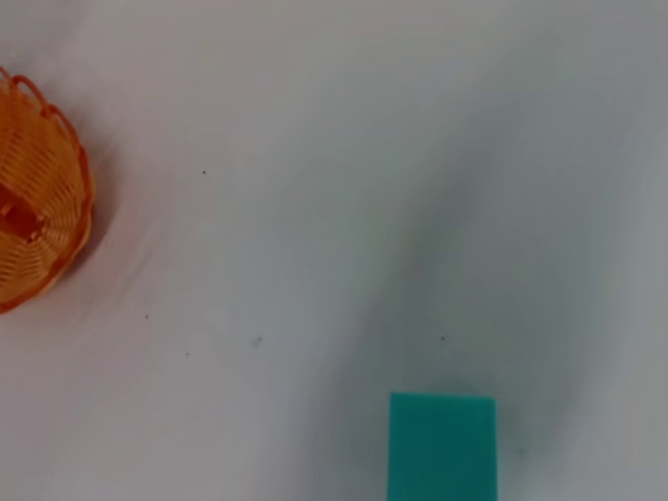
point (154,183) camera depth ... 33.4 centimeters
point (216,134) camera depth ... 33.4 centimeters
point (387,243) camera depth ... 31.9 centimeters
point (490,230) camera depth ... 31.5 centimeters
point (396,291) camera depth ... 31.5 centimeters
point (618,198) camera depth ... 31.1 centimeters
